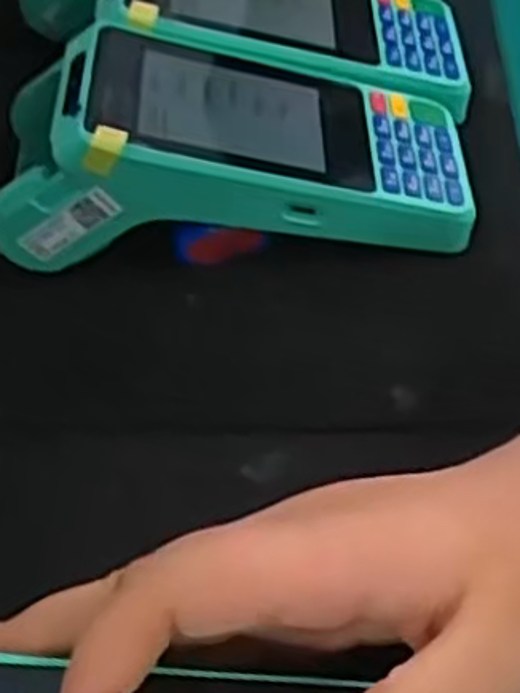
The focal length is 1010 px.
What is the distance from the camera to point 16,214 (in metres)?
0.36

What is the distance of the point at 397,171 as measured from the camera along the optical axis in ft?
1.21

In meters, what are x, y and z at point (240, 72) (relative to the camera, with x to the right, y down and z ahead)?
(-0.007, -0.103, 0.392)

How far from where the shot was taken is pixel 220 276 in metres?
0.37

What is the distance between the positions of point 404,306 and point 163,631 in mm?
195

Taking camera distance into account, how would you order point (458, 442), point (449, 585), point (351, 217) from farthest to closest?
point (351, 217) > point (458, 442) > point (449, 585)

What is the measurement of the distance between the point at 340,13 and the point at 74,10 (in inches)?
4.88

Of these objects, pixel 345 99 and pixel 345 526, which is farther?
pixel 345 99

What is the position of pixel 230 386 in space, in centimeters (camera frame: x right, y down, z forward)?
(-1.0, 1.4, 34.8)

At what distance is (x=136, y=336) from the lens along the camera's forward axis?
0.37 m

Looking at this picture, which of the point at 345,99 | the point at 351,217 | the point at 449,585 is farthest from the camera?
the point at 345,99

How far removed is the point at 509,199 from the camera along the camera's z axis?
402 millimetres

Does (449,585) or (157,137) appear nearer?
(449,585)

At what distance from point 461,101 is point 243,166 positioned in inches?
4.66

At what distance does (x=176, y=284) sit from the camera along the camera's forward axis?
376 millimetres

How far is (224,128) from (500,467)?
177 mm

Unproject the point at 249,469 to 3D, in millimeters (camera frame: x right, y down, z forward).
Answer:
(-3, 39, 323)

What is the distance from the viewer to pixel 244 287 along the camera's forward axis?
14.54 inches

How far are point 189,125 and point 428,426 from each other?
0.437 feet

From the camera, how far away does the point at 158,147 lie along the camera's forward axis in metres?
0.35

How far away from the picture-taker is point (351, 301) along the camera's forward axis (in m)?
0.36

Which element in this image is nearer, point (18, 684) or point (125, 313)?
point (18, 684)

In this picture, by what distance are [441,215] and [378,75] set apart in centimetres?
7.8
